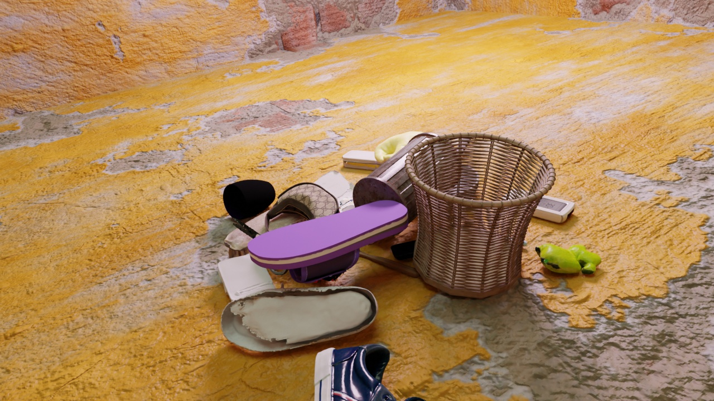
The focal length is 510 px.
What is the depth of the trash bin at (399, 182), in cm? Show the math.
Opposite edges: (430, 132), (408, 223)
True size parallel to the image plane: about 18.1 cm
Size in pixels = sqrt((430 - 408)^2 + (223 - 132)^2) = 94 px
Distance from the camera = focal length * true size / size in pixels = 510 * 18.1 / 94 = 98.2 cm
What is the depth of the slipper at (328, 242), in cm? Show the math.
Opposite edges: (251, 260), (407, 218)
True size parallel to the image plane: about 26.4 cm
Size in pixels = sqrt((407 - 251)^2 + (260 - 218)^2) = 162 px
Distance from the camera = focal length * true size / size in pixels = 510 * 26.4 / 162 = 83.1 cm
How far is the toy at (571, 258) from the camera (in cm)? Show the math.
Opposite edges: (539, 257), (601, 259)
True size parallel to the image plane: about 10.4 cm
Size in pixels = sqrt((601 - 539)^2 + (259 - 257)^2) = 62 px
Distance from the camera = focal length * true size / size in pixels = 510 * 10.4 / 62 = 85.5 cm
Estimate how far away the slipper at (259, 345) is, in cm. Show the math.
Opposite edges: (221, 326), (377, 308)
True size parallel to the image plane: about 24.5 cm
Size in pixels = sqrt((377 - 221)^2 + (326 - 308)^2) = 157 px
Distance from the camera = focal length * true size / size in pixels = 510 * 24.5 / 157 = 79.6 cm
